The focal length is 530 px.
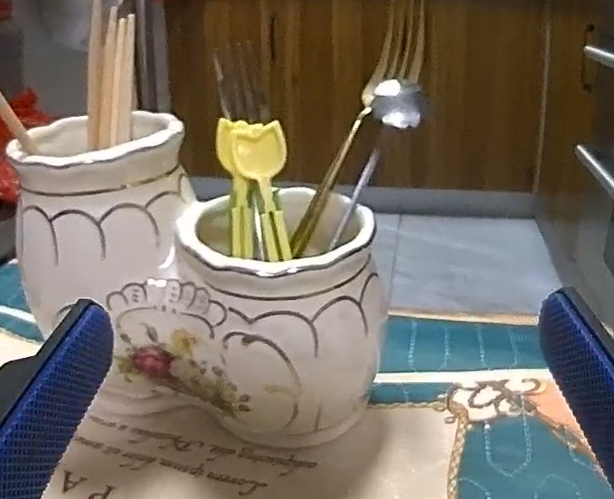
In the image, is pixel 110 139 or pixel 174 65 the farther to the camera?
pixel 174 65

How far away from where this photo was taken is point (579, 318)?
9.9cm

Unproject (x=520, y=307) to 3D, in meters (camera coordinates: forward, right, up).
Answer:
(1.213, 0.507, -0.154)

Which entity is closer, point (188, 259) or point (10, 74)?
point (188, 259)

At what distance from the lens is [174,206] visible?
0.726ft

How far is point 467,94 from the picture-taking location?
1.496 metres

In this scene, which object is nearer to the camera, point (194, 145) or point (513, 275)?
point (513, 275)

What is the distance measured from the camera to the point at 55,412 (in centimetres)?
9.0

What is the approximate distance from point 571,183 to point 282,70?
0.918 m

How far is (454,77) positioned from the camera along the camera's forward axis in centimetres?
148.1

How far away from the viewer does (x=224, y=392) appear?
215mm

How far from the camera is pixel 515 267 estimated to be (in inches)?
54.32

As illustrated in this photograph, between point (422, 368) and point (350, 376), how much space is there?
7.8cm

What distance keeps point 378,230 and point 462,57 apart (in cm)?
58.2

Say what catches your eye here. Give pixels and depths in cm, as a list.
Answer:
- spoon [397, 105]: 23.0 cm

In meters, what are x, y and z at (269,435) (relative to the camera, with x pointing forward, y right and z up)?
(0.226, -0.017, -0.083)

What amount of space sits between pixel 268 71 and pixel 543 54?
0.848m

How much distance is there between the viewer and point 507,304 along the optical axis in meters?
1.231
